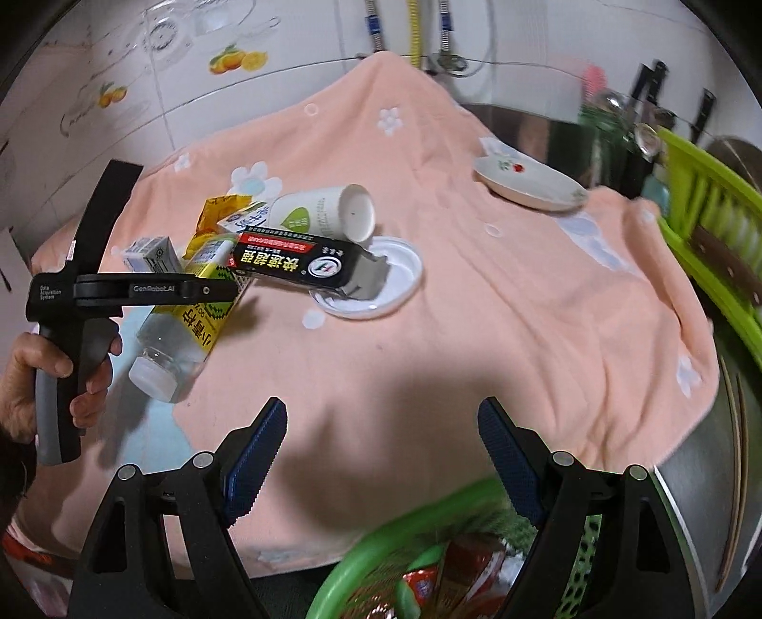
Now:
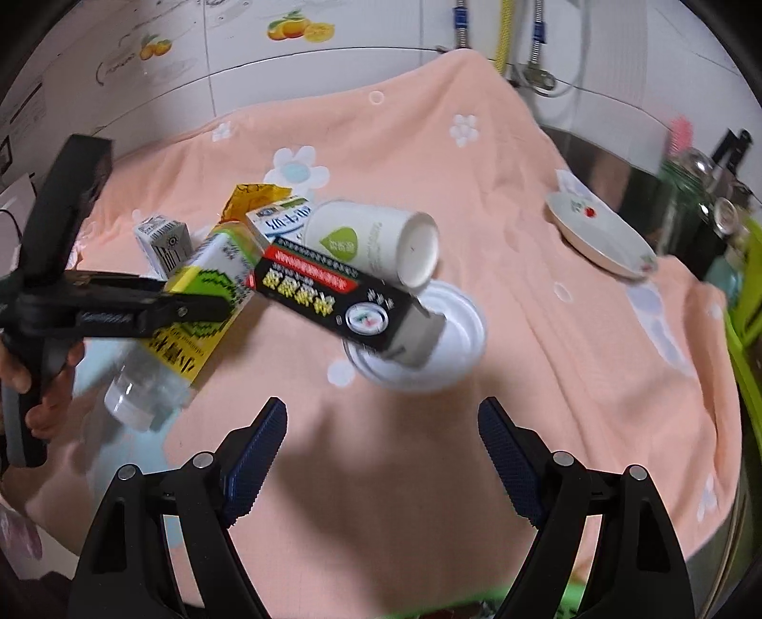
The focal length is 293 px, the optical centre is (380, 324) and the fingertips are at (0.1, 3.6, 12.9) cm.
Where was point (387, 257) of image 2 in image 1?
[333, 220]
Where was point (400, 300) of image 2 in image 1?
[348, 249]
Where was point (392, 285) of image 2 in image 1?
[339, 240]
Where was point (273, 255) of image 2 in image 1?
[246, 239]
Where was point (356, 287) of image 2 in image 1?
[313, 247]
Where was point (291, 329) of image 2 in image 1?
[271, 295]
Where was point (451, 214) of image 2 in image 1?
[388, 191]
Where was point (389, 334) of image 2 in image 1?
[344, 274]
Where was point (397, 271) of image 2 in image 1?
[343, 231]
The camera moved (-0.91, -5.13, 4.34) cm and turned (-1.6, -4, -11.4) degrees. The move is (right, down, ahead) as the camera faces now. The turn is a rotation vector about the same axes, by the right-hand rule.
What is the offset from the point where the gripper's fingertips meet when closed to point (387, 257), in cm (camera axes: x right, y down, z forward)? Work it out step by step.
In image 1: (333, 220)
Lens distortion: too large to triangulate
Depth ≈ 17.7 cm
Right of the camera = (x − centre x) × depth / focal length = (387 − 380) × 17.7 / 293 = 0.4 cm
Down from the camera = (y − centre y) × depth / focal length = (257 − 324) × 17.7 / 293 = -4.0 cm
From the fingertips = (right, down, depth) − fingertips = (0.4, -4.0, 17.7) − (0.1, 3.6, 12.9) = (0.3, -7.6, 4.8) cm
Between the fingers? no
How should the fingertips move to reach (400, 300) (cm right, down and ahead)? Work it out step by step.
In image 1: (348, 249)
Lens distortion: small
With the camera's turn undone = (348, 249) rotated by (1.6, 4, 11.4) degrees = (385, 238)
Disparity in y = 238 − 300 = -62 px
Pixels from centre = 238 − 324 = -86 px
Depth = (focal length × move down − pixels from centre × move ahead) / disparity = (293 × (-5.13) − (-86) × 4.34) / (-62) = (-1503.09 − (-373.24)) / (-62) = -1129.85 / (-62) = 18.2 cm
Right of the camera = (x − centre x) × depth / focal length = (400 − 380) × 18.2 / 293 = 1.2 cm
Down from the camera = (y − centre y) × depth / focal length = (300 − 324) × 18.2 / 293 = -1.5 cm
From the fingertips = (right, down, depth) − fingertips = (1.2, -1.5, 18.2) − (0.1, 3.6, 12.9) = (1.1, -5.1, 5.3) cm
Between the fingers? no
